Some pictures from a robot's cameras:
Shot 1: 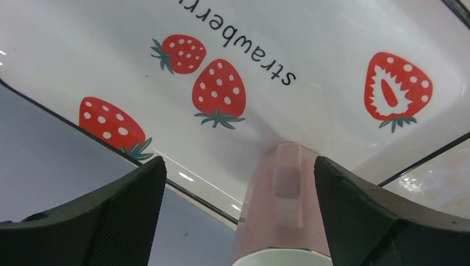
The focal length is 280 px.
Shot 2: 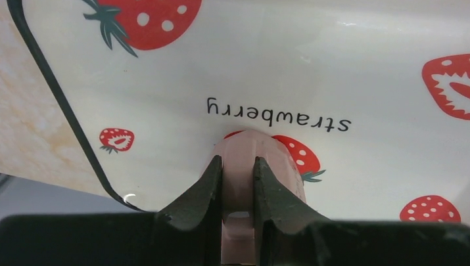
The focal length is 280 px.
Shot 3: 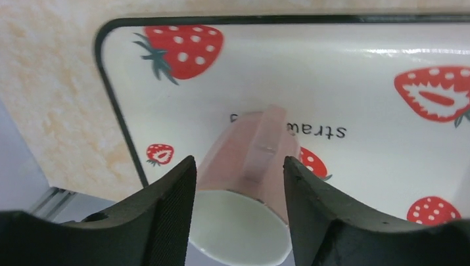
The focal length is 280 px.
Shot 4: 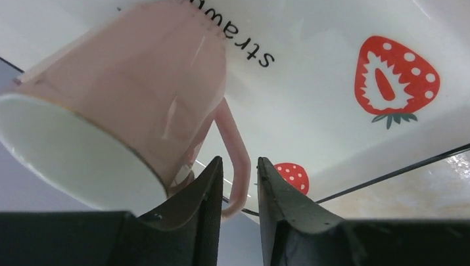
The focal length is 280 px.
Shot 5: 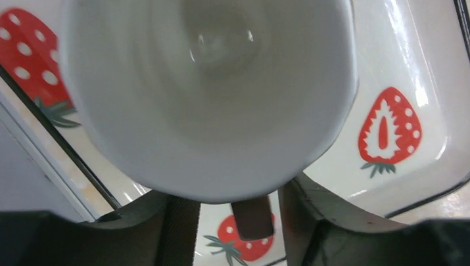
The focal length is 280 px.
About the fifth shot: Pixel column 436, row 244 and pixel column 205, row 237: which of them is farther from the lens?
pixel column 205, row 237
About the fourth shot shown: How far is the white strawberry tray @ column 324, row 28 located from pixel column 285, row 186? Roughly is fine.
10 cm
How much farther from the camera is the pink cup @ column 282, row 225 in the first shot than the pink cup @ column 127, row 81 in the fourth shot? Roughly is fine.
5 cm
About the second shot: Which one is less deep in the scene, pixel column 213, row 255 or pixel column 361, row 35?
pixel column 213, row 255
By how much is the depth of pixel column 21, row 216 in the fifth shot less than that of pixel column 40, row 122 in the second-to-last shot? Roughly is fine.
8 cm
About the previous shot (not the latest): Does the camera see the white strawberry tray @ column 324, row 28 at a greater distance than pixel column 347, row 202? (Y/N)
N
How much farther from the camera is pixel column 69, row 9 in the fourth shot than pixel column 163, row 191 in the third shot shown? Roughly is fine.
11 cm
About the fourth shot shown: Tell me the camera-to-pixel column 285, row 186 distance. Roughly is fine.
11 cm
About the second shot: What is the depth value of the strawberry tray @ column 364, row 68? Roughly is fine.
17 cm
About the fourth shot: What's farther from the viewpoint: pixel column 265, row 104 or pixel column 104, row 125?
pixel column 265, row 104
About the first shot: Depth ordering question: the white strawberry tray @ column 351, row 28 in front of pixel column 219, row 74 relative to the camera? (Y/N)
Y
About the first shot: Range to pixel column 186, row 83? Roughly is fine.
24 cm
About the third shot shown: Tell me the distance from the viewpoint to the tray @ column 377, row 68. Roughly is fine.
21 cm
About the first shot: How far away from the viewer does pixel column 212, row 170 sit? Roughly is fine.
29 cm
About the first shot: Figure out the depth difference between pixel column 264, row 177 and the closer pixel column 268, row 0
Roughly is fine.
4 cm
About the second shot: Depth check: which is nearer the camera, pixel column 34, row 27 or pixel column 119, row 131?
pixel column 34, row 27
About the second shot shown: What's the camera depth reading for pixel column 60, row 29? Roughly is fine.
20 cm
